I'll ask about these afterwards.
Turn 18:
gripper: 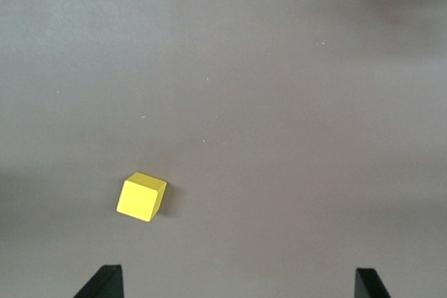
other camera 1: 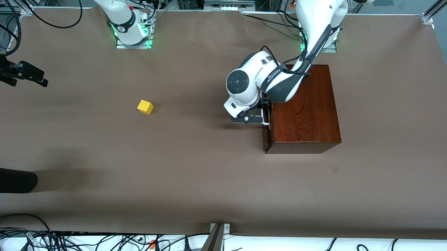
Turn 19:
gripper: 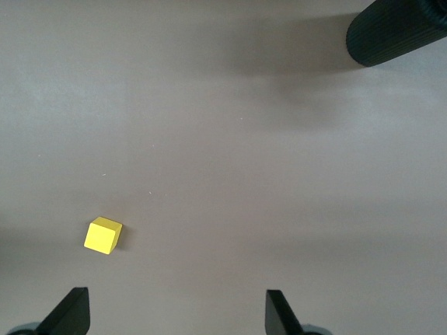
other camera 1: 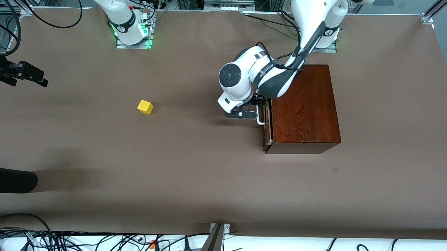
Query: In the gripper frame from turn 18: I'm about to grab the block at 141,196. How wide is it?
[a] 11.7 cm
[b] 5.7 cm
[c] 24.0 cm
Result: [b]
